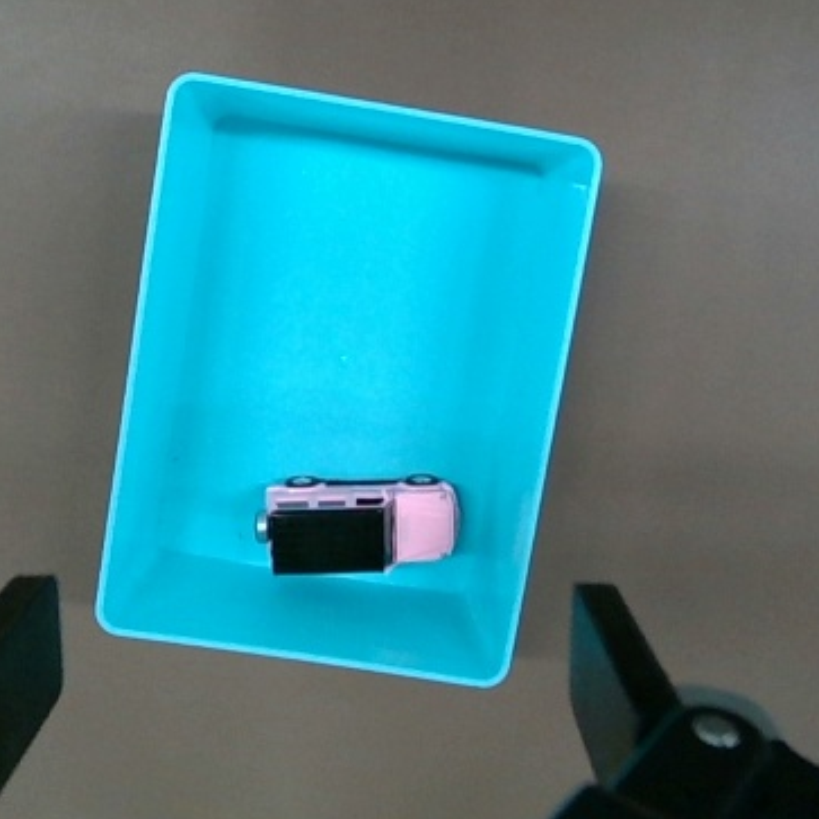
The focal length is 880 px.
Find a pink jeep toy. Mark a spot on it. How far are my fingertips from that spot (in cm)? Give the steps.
Where the fingertips would meet: pixel (322, 601), depth ≈ 16.4 cm
Pink jeep toy: pixel (321, 526), depth ≈ 54.5 cm
Ahead = object depth - fingertip depth = 54.5 - 16.4 = 38.1 cm
Right of the fingertips ≈ -2.6 cm
Down from the fingertips ≈ 9.2 cm
Straight-line distance = √(ahead² + right² + down²) = √(38.1² + (-2.6)² + 9.2²) = 39.3 cm
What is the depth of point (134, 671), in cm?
59.9
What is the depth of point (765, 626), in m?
0.60
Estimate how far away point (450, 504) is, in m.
0.57
